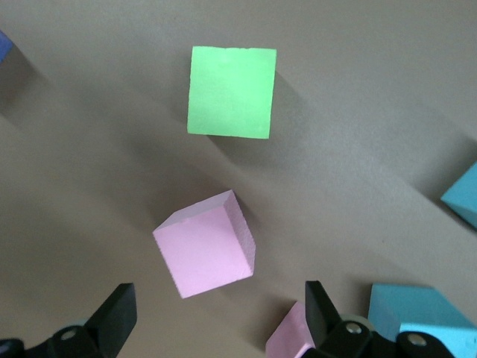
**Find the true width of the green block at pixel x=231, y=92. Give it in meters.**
Around 0.057m

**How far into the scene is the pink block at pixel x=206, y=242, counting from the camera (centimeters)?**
Around 21.6cm

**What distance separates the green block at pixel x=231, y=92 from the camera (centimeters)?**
Around 19.8cm

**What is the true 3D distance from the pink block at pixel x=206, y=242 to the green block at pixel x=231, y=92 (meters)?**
Around 0.110m

